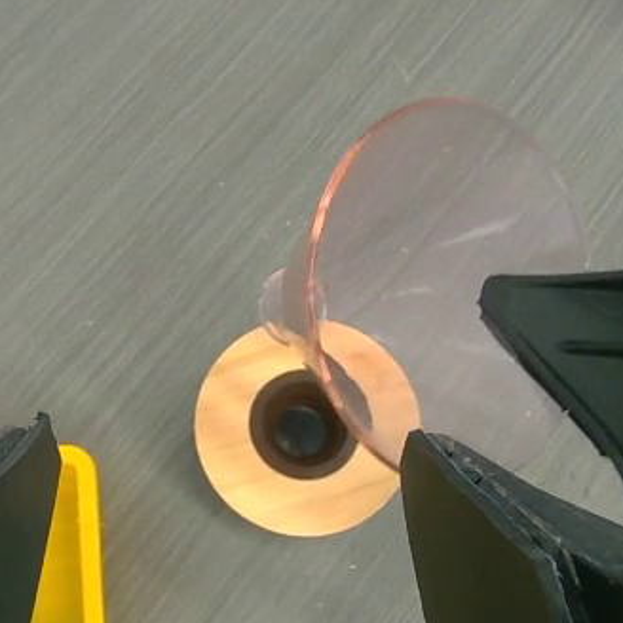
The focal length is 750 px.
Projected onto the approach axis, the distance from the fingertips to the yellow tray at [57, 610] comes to 110 millimeters.
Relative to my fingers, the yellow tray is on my left.
